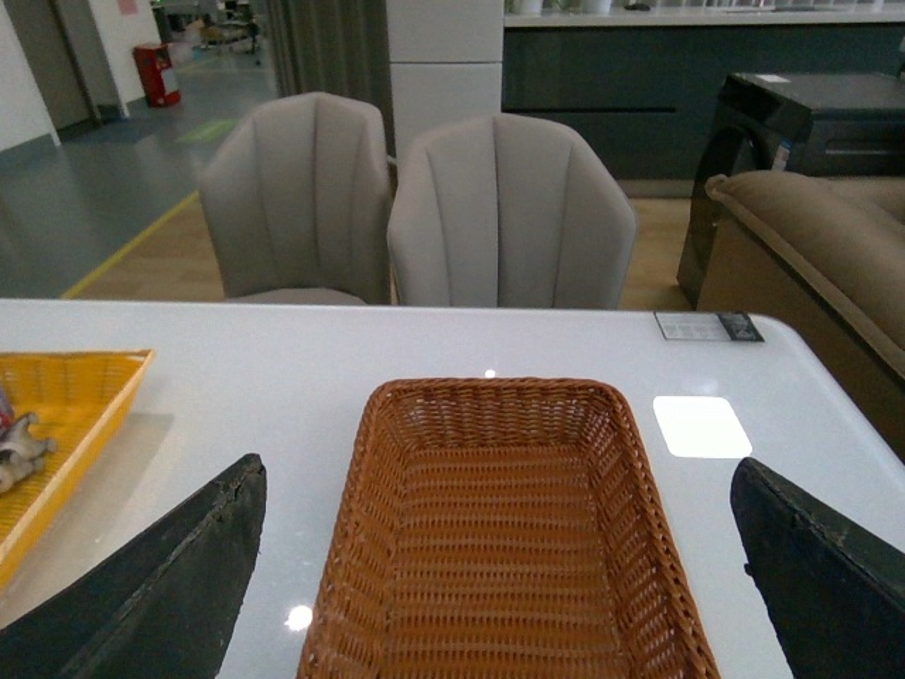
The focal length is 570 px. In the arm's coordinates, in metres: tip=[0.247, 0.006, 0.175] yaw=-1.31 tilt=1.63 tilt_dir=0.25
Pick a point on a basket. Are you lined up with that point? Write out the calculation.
Basket: pixel (495, 395)
Spot straight below the gripper: below the image
Gap right in the image: about 0.027 m
Gap up in the image: about 0.383 m
Image right, in the arm's axes = (cos(yaw), sin(yaw)) = (cos(-1.31), sin(-1.31)) = (0.258, -0.966)
Image up, in the arm's axes = (-sin(yaw), cos(yaw)) = (0.966, 0.258)
Move = gap right * image right + gap up * image up = 0.027 * (0.258, -0.966) + 0.383 * (0.966, 0.258) = (0.377, 0.073) m
Target = tip + move = (0.247, 0.006) + (0.377, 0.073) = (0.624, 0.079) m
Length of the move = sqrt(0.377^2 + 0.073^2) = 0.384 m
Lined up (within 0.02 m)? 0.384 >= 0.02, so no
